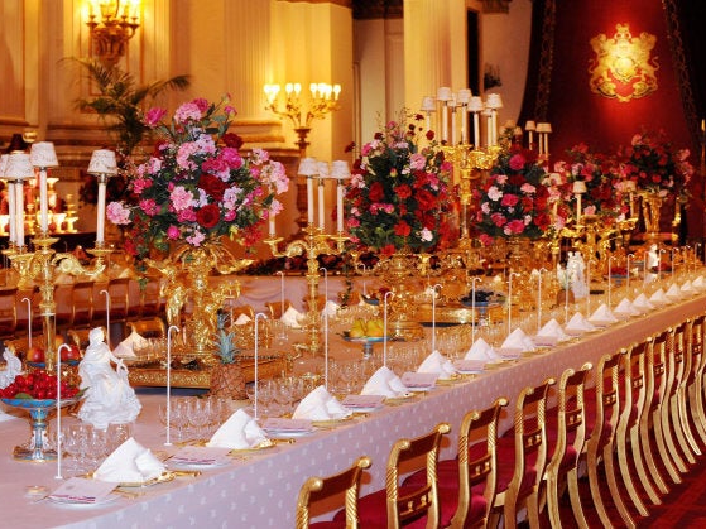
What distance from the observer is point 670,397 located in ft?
29.5

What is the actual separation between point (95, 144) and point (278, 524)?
14441 mm

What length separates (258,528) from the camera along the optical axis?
4.60 metres

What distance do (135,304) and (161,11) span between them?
6907 mm

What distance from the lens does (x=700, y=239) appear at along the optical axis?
69.0 feet

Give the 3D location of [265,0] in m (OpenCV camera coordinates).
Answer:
(-1.20, -3.62, 19.62)

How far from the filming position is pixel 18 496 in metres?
4.08

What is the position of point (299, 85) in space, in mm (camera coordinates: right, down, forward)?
(-722, -2441, 19464)

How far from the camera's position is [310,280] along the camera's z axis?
720 cm

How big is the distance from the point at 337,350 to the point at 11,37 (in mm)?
11226

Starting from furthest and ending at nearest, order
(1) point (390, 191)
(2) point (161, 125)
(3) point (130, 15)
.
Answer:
(3) point (130, 15)
(1) point (390, 191)
(2) point (161, 125)

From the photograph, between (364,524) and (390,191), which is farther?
(390,191)

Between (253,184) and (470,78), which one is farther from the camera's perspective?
(470,78)

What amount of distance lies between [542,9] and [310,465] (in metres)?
19.5

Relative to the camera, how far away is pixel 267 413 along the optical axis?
5.38 m

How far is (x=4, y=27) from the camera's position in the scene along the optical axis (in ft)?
57.1

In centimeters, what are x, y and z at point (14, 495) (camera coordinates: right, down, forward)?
(-97, 66, 410)

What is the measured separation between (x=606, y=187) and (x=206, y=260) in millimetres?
7100

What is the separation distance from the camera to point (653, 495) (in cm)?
790

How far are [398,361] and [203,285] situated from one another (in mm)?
1030

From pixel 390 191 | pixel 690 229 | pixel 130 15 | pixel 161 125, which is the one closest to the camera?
pixel 161 125

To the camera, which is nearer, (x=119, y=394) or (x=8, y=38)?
(x=119, y=394)

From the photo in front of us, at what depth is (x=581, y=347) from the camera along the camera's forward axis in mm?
8346
